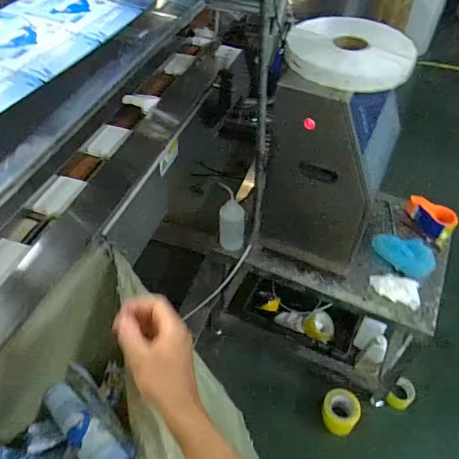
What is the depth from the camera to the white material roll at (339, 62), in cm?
98.6
